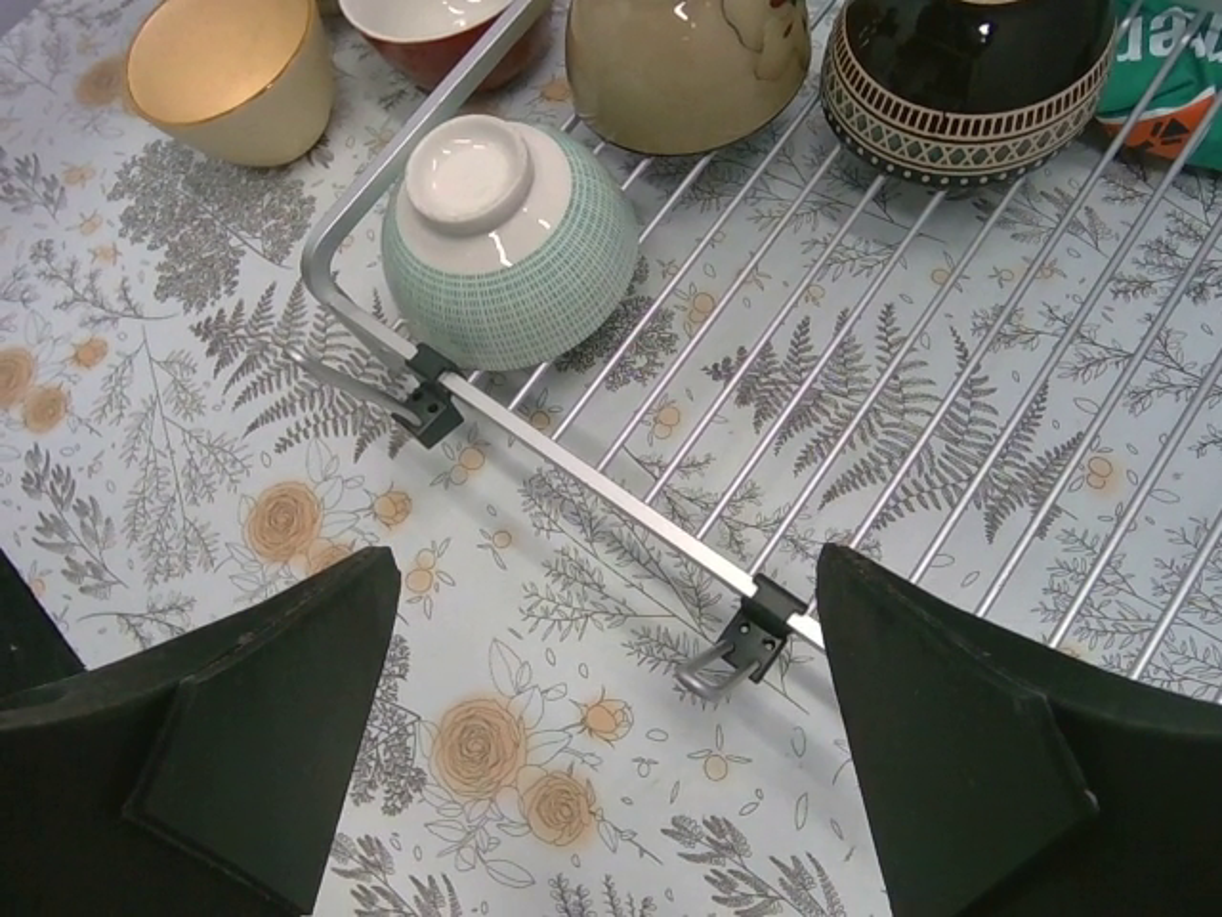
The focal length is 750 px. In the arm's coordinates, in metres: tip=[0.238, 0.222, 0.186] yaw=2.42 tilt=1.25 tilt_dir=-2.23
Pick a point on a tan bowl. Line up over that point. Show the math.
Tan bowl: at (226, 75)
Where the gripper would land: (689, 664)
Gap right in the image ≈ -0.233 m
Gap up in the image ≈ 0.305 m
Image right, in the arm's axes = (cos(yaw), sin(yaw)) = (cos(2.42), sin(2.42)) = (-0.751, 0.661)
Image up, in the arm's axes = (-sin(yaw), cos(yaw)) = (-0.661, -0.751)
Move = gap right × image right + gap up × image up = -0.233 × (-0.751, 0.661) + 0.305 × (-0.661, -0.751) = (-0.027, -0.383) m
Target = tip + move = (0.238, 0.222) + (-0.027, -0.383) = (0.211, -0.161) m
Distance to move = √((-0.027)² + (-0.383)²) = 0.384 m
Already lined up (within 0.02 m)? 0.384 ≥ 0.02, so no
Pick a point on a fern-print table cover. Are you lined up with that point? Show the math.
Fern-print table cover: at (541, 774)
Where the gripper would land: (689, 664)
Gap right in the image ≈ -0.062 m
Gap up in the image ≈ -0.042 m
Image right, in the arm's axes = (cos(yaw), sin(yaw)) = (cos(2.42), sin(2.42)) = (-0.751, 0.661)
Image up, in the arm's axes = (-sin(yaw), cos(yaw)) = (-0.661, -0.751)
Move = gap right × image right + gap up × image up = -0.062 × (-0.751, 0.661) + (-0.042) × (-0.661, -0.751) = (0.074, -0.009) m
Target = tip + move = (0.238, 0.222) + (0.074, -0.009) = (0.312, 0.213) m
Distance to move = √(0.074² + (-0.009)²) = 0.075 m
Lined up (within 0.02 m)? 0.075 ≥ 0.02, so no
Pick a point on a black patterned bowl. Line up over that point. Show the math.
Black patterned bowl: at (948, 94)
Where the gripper would land: (689, 664)
Gap right in the image ≈ 0.110 m
Gap up in the image ≈ 0.191 m
Image right, in the arm's axes = (cos(yaw), sin(yaw)) = (cos(2.42), sin(2.42)) = (-0.751, 0.661)
Image up, in the arm's axes = (-sin(yaw), cos(yaw)) = (-0.661, -0.751)
Move = gap right × image right + gap up × image up = 0.110 × (-0.751, 0.661) + 0.191 × (-0.661, -0.751) = (-0.209, -0.071) m
Target = tip + move = (0.238, 0.222) + (-0.209, -0.071) = (0.029, 0.151) m
Distance to move = √((-0.209)² + (-0.071)²) = 0.221 m
Already lined up (within 0.02 m)? 0.221 ≥ 0.02, so no
